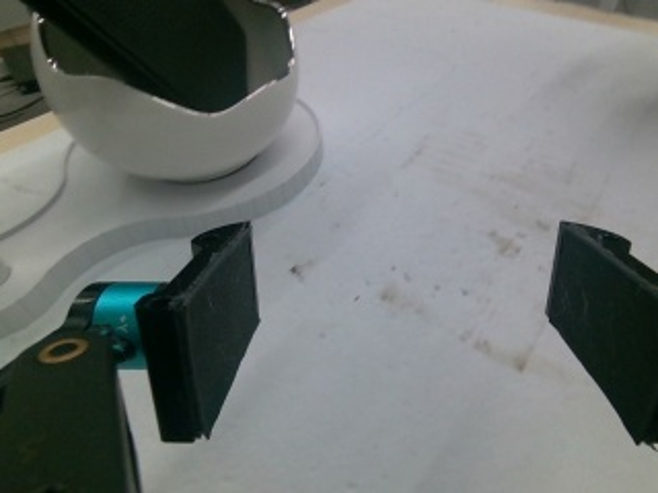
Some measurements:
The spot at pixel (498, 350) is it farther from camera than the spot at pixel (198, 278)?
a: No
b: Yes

b

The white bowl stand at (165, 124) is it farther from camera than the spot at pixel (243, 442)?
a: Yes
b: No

a

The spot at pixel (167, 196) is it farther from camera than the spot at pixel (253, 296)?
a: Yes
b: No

a

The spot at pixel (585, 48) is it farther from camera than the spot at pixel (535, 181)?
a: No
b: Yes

b

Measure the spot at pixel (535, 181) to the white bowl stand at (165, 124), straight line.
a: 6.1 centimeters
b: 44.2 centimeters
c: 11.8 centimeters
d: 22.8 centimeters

d

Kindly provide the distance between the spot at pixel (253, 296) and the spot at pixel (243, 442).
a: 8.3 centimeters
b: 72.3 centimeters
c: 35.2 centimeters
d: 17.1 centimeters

a

